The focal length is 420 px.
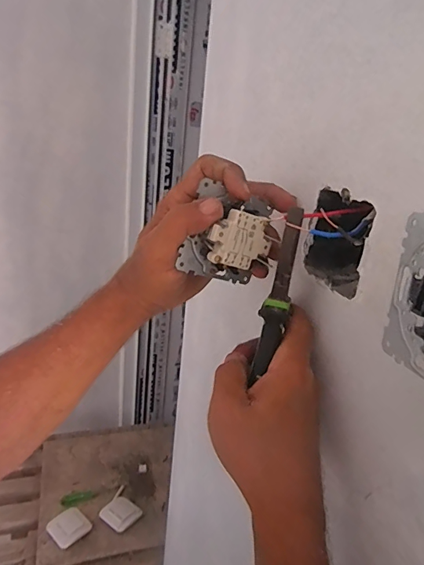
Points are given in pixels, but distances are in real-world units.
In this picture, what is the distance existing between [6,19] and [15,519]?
121.2 cm

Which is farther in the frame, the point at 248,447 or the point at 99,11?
the point at 99,11

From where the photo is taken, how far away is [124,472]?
117.9 cm

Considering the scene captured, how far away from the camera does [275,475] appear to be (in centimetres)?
25.9

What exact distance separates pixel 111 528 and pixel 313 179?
1.017 metres

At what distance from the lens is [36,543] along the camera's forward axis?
0.961 m

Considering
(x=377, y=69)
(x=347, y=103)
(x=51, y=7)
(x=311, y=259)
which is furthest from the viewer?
(x=51, y=7)

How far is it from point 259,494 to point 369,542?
0.257ft

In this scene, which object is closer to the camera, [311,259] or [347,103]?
[347,103]

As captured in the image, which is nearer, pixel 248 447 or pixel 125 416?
pixel 248 447

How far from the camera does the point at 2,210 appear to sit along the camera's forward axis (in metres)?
1.174

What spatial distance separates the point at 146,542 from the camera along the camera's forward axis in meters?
0.990

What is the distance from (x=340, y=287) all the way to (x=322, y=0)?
0.202 meters

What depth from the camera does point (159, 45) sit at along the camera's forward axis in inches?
42.89

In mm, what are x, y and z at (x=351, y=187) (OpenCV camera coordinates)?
(91, -62, 275)

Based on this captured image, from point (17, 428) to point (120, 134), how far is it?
97.1cm

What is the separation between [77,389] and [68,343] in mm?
45

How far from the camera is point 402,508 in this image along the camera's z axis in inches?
9.32

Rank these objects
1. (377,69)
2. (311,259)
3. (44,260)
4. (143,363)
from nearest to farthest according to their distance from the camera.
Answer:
1. (377,69)
2. (311,259)
3. (44,260)
4. (143,363)

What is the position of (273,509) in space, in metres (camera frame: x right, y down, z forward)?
(0.037, 0.137, 0.255)

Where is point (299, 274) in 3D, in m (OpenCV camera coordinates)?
(0.069, -0.007, 0.335)

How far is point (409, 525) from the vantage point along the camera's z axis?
0.763ft

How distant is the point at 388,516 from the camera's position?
0.814 feet
